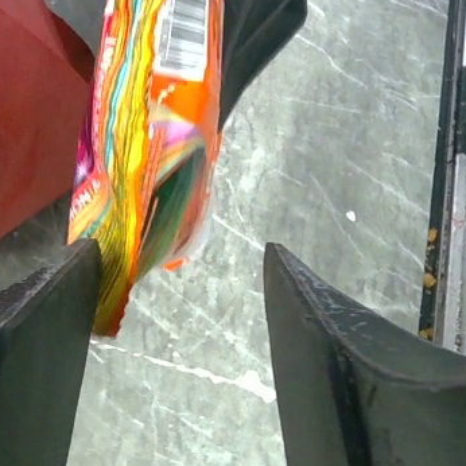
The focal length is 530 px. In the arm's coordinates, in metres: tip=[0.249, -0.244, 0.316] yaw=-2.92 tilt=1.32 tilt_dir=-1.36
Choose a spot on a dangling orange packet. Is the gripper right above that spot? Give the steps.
Dangling orange packet: pixel (151, 140)
Where the gripper would land: (194, 380)
Gap right in the picture ~ -0.016 m
Gap up in the picture ~ 0.036 m
Picture right, in the arm's axes = (cos(yaw), sin(yaw)) = (cos(-2.92), sin(-2.92)) = (-0.976, -0.220)
Picture up, in the arm's axes = (-sin(yaw), cos(yaw)) = (0.220, -0.976)
Move = gap right * picture right + gap up * picture up = -0.016 * (-0.976, -0.220) + 0.036 * (0.220, -0.976) = (0.024, -0.032) m
Goal = tip + move = (0.249, -0.244) + (0.024, -0.032) = (0.273, -0.276) m
Distance to move = sqrt(0.024**2 + (-0.032)**2) = 0.040 m
Lined up (within 0.02 m)? 0.040 >= 0.02, so no
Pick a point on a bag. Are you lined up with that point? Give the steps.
Bag: pixel (22, 66)
Where the gripper would land: (194, 380)
Gap right in the picture ~ -0.105 m
Gap up in the picture ~ 0.152 m
Picture right, in the arm's axes = (cos(yaw), sin(yaw)) = (cos(-2.92), sin(-2.92)) = (-0.976, -0.220)
Picture up, in the arm's axes = (-sin(yaw), cos(yaw)) = (0.220, -0.976)
Move = gap right * picture right + gap up * picture up = -0.105 * (-0.976, -0.220) + 0.152 * (0.220, -0.976) = (0.136, -0.125) m
Goal = tip + move = (0.249, -0.244) + (0.136, -0.125) = (0.385, -0.369) m
Distance to move = sqrt(0.136**2 + (-0.125)**2) = 0.185 m
Lined up (within 0.02 m)? 0.185 >= 0.02, so no
